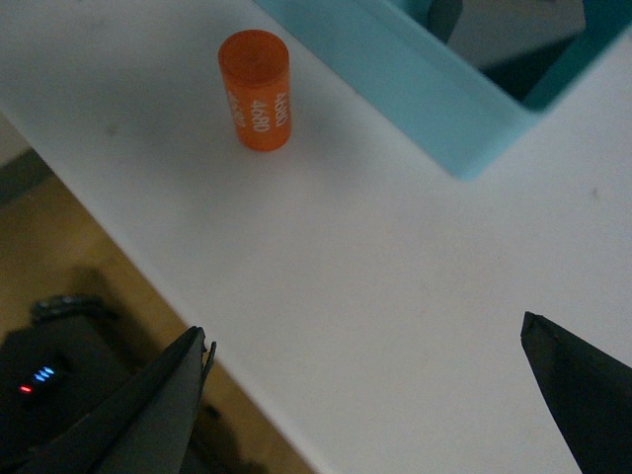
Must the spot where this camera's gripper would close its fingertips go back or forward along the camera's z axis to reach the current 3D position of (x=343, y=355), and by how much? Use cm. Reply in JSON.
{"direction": "forward", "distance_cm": 18.2}

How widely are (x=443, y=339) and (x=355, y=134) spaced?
0.18 metres

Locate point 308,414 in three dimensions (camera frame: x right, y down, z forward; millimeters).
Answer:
(-6, 119, 269)

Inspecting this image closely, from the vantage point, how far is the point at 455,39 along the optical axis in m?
0.29

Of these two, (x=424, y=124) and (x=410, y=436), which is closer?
(x=410, y=436)

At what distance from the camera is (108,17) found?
0.35 metres

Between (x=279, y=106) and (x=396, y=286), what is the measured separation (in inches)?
6.21

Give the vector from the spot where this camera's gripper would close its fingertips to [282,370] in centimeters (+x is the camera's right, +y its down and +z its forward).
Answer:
(-3.2, 6.8, 17.6)

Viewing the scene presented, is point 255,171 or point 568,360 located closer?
point 568,360

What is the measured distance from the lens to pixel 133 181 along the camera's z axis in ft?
1.01

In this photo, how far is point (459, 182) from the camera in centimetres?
33.2

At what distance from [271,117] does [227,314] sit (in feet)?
0.48

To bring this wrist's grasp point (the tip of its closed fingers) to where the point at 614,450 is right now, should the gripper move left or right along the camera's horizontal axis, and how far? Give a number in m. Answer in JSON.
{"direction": "right", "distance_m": 0.049}

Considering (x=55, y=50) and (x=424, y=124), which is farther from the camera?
(x=55, y=50)

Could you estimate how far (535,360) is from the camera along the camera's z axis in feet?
0.32

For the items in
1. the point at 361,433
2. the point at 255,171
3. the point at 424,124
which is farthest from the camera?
the point at 255,171

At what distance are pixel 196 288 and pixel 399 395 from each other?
0.542 feet

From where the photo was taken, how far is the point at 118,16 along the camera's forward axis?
355 mm

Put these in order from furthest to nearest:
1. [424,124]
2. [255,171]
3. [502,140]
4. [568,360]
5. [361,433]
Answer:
1. [255,171]
2. [424,124]
3. [361,433]
4. [502,140]
5. [568,360]

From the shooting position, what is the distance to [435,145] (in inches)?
11.94

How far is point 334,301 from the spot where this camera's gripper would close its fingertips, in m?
0.20

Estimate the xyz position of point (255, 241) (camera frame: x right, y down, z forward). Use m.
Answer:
(-0.047, 0.000, 0.302)

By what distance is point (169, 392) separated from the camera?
8.0 cm

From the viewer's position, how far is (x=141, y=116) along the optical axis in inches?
12.74

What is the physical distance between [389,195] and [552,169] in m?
0.15

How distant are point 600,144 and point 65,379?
38.10 inches

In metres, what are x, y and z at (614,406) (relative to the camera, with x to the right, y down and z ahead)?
(0.056, 0.031, 0.073)
